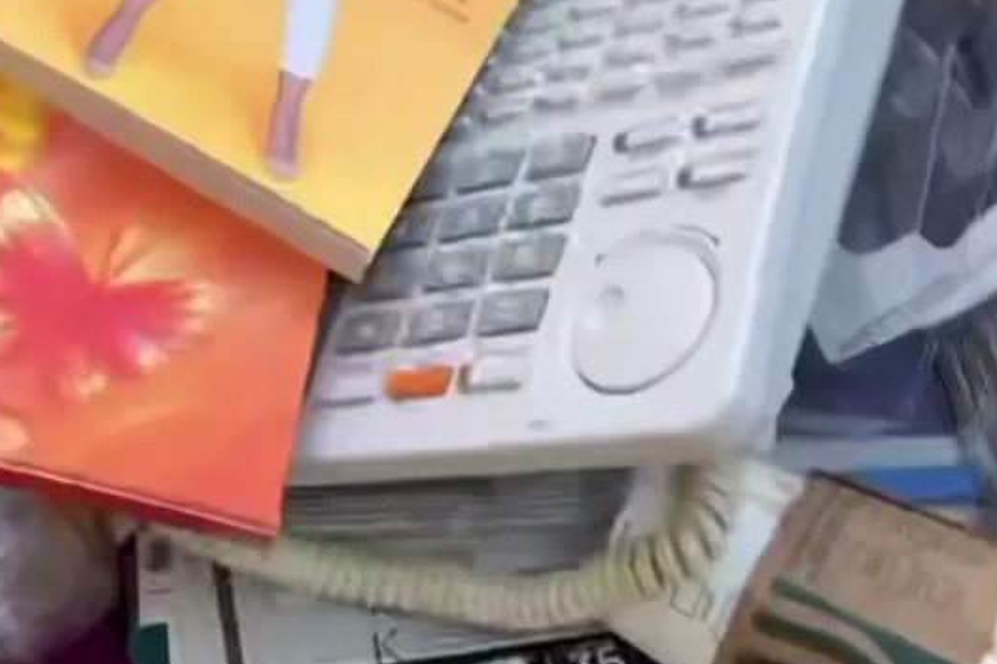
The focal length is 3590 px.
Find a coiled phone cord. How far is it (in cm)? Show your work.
Location: (481, 591)
Endpoints: (176, 545), (717, 549)
Size in pixels = sqrt((717 - 176)^2 + (549 - 545)^2) = 541 px
Actual size ≈ 17.5 cm
Depth = focal length * actual size / size in pixels = 3590 * 17.5 / 541 = 116.1 cm
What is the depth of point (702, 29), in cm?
117.6
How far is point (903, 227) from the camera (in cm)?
121.1
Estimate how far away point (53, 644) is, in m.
1.25
